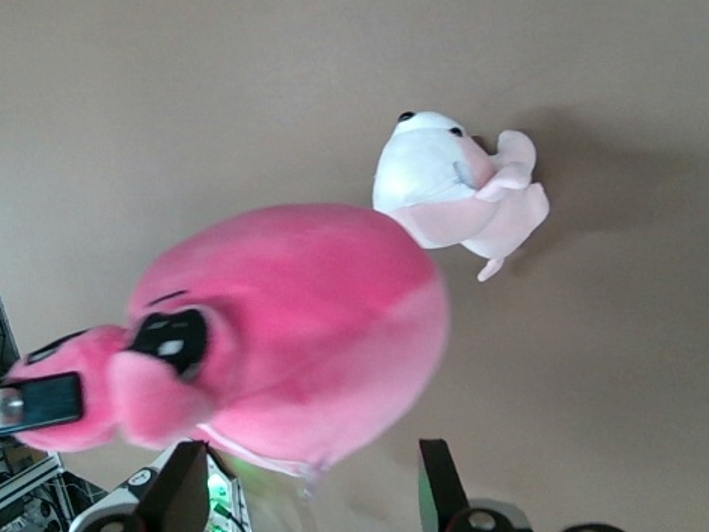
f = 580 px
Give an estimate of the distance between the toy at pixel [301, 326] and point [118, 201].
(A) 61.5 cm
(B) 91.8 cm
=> B
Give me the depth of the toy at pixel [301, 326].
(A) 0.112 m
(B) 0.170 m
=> B
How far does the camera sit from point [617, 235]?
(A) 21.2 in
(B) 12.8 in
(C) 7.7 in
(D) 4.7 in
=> A
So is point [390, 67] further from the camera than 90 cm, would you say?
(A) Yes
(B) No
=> B
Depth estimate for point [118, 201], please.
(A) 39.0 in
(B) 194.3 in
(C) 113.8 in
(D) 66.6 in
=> A
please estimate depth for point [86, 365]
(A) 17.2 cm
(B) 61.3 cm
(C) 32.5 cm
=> A
